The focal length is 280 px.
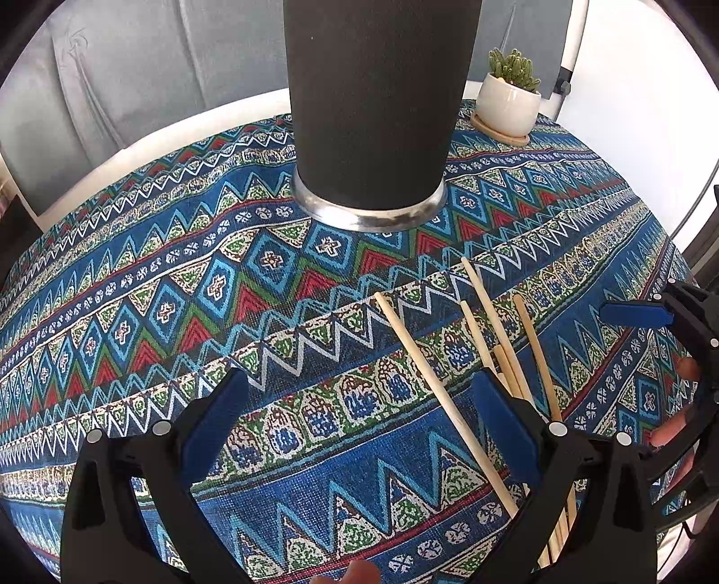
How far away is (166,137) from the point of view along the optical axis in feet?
0.935

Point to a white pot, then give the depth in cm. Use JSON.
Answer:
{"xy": [510, 101], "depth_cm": 21.8}

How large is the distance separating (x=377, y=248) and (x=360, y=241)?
1.2cm

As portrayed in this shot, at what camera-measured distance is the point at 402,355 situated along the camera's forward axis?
0.125 meters

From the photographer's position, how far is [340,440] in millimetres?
105

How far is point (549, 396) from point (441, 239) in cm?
11.5

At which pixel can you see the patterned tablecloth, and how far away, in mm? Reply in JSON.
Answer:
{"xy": [180, 288], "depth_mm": 142}

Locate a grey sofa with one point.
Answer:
(135, 68)

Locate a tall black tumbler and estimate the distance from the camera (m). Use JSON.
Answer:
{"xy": [373, 112], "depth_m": 0.109}

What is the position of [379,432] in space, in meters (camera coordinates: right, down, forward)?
(0.009, 0.060, 0.108)

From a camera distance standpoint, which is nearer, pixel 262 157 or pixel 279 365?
pixel 279 365

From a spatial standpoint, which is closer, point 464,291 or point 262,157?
point 464,291

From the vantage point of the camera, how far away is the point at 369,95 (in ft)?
0.334

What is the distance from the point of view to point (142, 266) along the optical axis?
0.494 feet

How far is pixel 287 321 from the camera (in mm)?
132

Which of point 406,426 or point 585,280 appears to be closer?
point 406,426

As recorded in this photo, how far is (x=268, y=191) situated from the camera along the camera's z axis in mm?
184

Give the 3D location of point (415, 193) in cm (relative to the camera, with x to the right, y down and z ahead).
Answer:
(3.5, -6.1, 16.0)

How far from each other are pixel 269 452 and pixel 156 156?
42.9 cm

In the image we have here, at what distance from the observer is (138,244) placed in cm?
16.1

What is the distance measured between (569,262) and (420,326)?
5.43 inches
